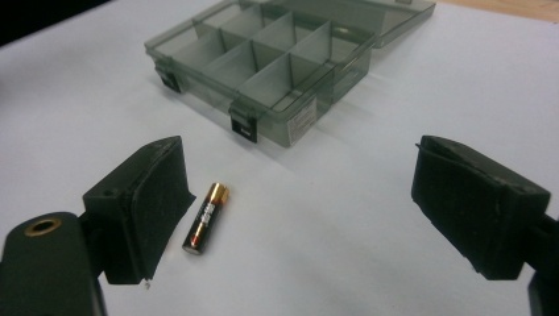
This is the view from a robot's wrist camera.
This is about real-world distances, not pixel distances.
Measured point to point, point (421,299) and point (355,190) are 7.7 centimeters apart.
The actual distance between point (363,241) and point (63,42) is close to 50.4 centimeters.
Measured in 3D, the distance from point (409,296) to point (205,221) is 13.1 centimeters.
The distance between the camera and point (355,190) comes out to 20.3 centimeters.
